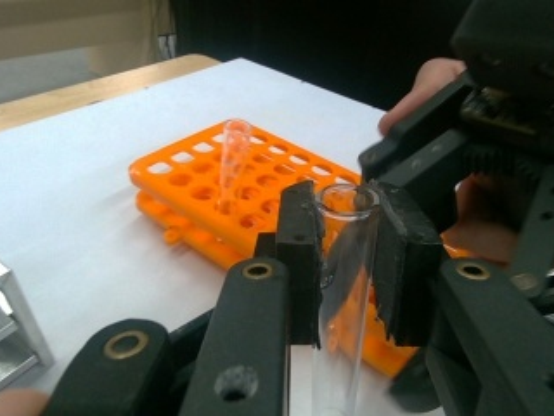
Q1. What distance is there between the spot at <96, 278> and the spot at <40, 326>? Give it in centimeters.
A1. Going straight from the spot at <96, 278> to the spot at <40, 326> covers 4.3cm.

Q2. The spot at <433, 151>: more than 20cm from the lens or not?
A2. no

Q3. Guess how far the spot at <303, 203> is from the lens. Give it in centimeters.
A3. From the lens, the spot at <303, 203> is about 9.6cm away.

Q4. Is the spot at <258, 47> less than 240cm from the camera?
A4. yes

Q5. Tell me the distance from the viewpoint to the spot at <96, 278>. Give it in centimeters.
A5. From the lens, the spot at <96, 278> is about 26.4cm away.

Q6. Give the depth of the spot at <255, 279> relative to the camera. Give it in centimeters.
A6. From where the picture was taken, the spot at <255, 279> is about 7.1cm away.

